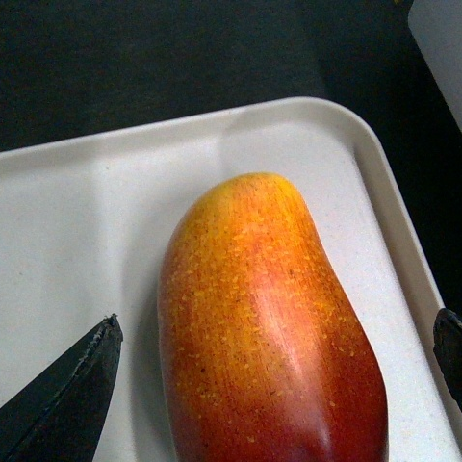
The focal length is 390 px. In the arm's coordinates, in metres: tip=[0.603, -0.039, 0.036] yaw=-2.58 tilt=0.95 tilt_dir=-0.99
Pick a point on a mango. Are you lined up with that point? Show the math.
Mango: at (270, 318)
Where the gripper would land if lowered straight down: (275, 326)
Offset right in the picture: about -0.001 m
Offset up in the picture: about 0.002 m
Picture right, in the arm's axes = (cos(yaw), sin(yaw)) = (cos(-2.58), sin(-2.58)) = (-0.846, -0.533)
Picture up, in the arm's axes = (-sin(yaw), cos(yaw)) = (0.533, -0.846)
Move = offset right * picture right + offset up * picture up = -0.001 * (-0.846, -0.533) + 0.002 * (0.533, -0.846) = (0.002, -0.001) m
New position = tip + move = (0.603, -0.039) + (0.002, -0.001) = (0.605, -0.040) m
Distance to move = sqrt(0.002^2 + (-0.001)^2) = 0.002 m
Lined up (within 0.02 m)? 0.002 < 0.02, so yes
